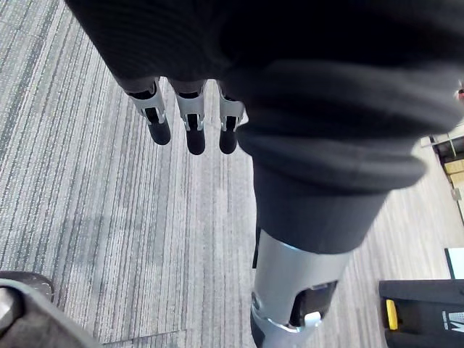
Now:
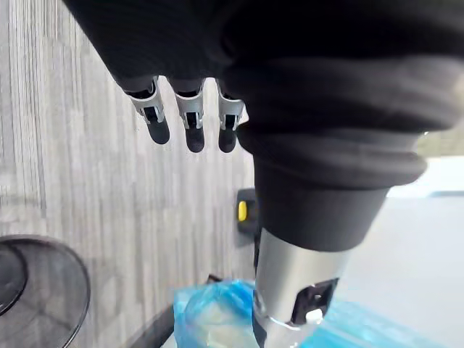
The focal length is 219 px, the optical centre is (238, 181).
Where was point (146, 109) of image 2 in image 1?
on the gripper
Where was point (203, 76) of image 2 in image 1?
on the gripper
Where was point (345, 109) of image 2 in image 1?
on the gripper
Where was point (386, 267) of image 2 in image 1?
out of view
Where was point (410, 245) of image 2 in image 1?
out of view
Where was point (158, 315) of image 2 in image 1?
out of view
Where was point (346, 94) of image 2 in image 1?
on the gripper
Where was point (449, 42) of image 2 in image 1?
on the gripper
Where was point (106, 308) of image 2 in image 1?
out of view
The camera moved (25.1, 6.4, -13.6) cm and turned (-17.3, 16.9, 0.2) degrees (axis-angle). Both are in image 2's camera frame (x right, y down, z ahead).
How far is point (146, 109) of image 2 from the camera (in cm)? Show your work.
Match in image 1: it moves with the camera, so can't triangulate
Depth by eye ~ 14.7 cm
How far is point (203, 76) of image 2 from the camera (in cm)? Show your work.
Match in image 1: it moves with the camera, so can't triangulate
Depth by eye ~ 7.9 cm
